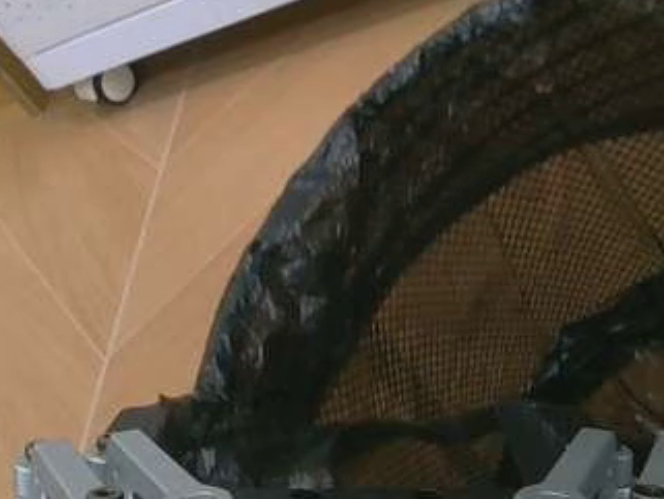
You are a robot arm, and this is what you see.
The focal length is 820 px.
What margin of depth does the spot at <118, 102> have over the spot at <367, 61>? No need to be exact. 140 millimetres
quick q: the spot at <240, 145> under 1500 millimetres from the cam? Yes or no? yes
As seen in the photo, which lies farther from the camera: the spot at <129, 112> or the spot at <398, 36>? the spot at <129, 112>
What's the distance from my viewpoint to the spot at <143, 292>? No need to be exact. 626 millimetres
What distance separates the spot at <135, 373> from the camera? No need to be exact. 578 millimetres
